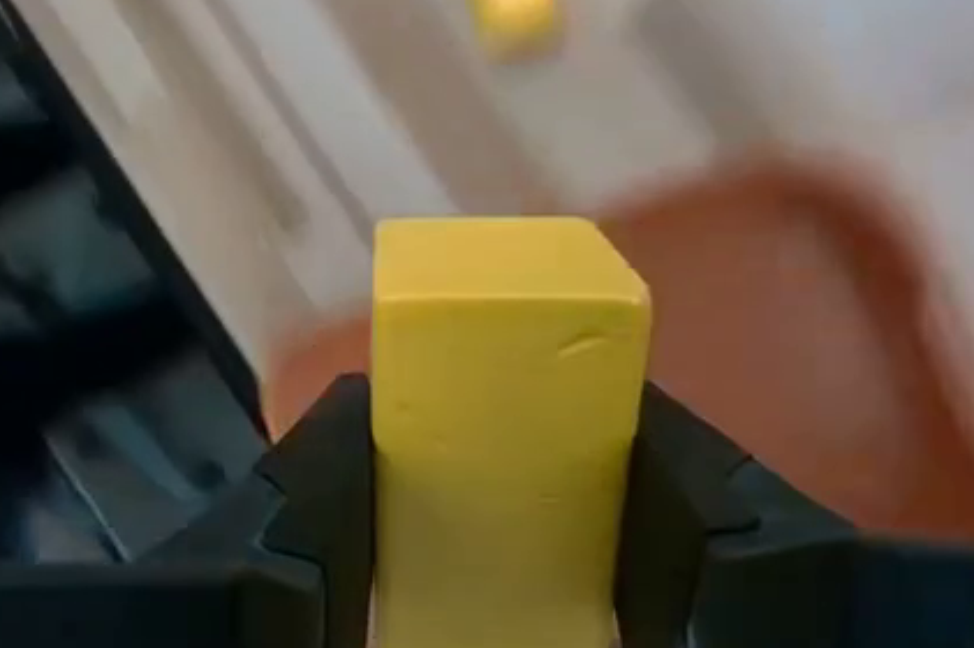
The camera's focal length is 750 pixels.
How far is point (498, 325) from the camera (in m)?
0.077
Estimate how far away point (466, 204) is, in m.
0.298
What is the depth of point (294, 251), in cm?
34.6
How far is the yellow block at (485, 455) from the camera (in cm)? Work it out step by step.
True size ≈ 2.7 cm
Edge pixels: (375, 455), (628, 455)
Size in the image = 628 − 375 = 253 px
Depth = focal length × true size ÷ size in the image = 750 × 2.7 ÷ 253 = 8.0 cm
